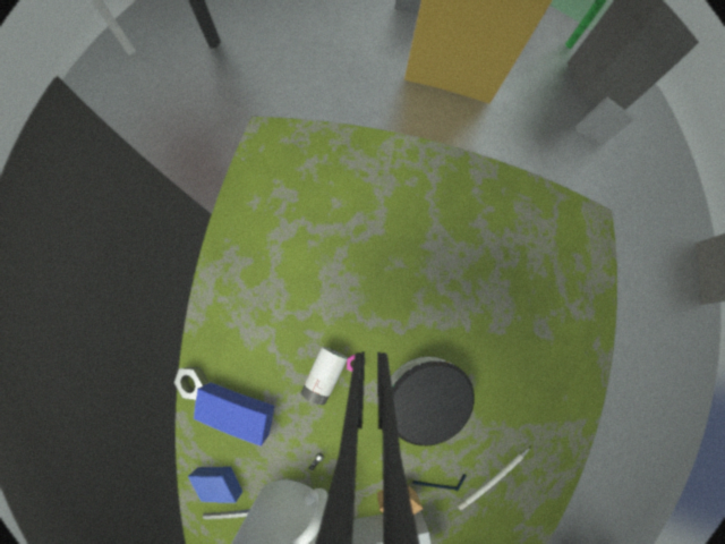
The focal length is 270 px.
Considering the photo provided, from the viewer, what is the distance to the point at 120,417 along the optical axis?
1.385ft

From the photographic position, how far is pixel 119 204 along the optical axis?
40.1 cm

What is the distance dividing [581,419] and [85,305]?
0.87 meters

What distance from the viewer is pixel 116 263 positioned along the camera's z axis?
1.387ft

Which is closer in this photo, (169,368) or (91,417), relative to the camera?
(91,417)

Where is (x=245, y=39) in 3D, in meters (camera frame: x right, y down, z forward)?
(-0.804, -1.597, 1.257)

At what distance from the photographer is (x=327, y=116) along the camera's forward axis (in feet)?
3.73

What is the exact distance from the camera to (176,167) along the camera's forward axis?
1069 mm

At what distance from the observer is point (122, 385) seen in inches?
17.64

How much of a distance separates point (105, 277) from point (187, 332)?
15.14 inches

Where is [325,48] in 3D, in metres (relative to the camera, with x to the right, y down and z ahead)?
(-0.221, -1.345, 1.238)

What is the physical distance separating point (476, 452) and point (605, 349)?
0.24 meters

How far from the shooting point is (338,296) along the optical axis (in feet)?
0.87

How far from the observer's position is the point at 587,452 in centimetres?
23.9

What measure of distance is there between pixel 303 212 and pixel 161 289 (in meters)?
0.60

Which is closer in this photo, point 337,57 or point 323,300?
point 323,300

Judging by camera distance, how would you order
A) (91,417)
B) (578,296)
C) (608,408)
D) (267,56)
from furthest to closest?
(267,56) > (608,408) > (91,417) > (578,296)
